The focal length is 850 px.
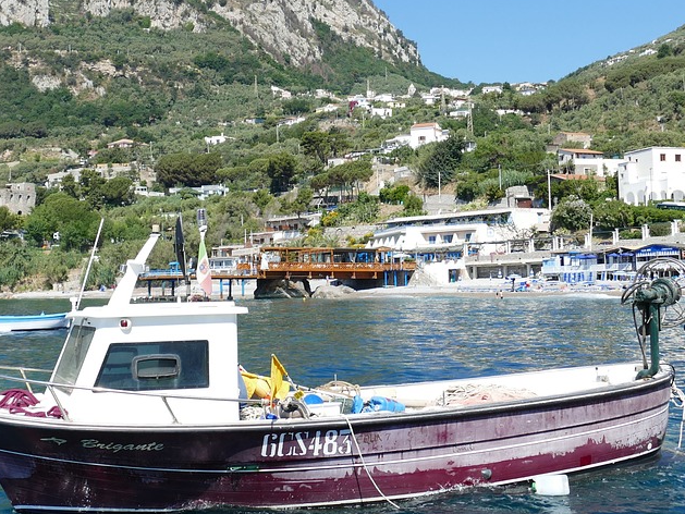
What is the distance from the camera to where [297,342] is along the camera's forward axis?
3495 cm

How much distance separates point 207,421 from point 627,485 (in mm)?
6338

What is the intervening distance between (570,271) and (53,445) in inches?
2528

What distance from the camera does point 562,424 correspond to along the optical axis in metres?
12.4

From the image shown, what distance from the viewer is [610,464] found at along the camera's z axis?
43.8ft

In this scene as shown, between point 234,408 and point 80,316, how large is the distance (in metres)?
2.34

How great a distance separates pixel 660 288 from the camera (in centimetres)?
1444

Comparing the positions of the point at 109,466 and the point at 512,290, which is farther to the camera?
the point at 512,290

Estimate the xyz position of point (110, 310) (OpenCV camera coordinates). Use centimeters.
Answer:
(-295, 68, 1071)

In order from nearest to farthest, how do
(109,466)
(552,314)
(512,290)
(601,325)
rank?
(109,466), (601,325), (552,314), (512,290)

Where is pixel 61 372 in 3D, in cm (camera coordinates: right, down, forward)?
(-374, 154, 1120)

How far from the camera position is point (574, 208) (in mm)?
80889

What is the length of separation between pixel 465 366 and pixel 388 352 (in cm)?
531

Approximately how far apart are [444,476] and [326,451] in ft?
6.04

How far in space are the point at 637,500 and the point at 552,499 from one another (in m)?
1.17

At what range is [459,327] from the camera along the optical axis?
134 feet

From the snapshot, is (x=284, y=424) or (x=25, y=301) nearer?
(x=284, y=424)

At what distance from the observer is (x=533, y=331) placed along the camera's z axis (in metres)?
37.4

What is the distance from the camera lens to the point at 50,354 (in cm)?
3176

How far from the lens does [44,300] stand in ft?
255

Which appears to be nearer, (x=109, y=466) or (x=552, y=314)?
(x=109, y=466)

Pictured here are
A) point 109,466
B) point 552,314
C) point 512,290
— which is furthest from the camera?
point 512,290

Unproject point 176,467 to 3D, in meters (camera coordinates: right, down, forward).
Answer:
(-2.04, 2.58, 10.49)
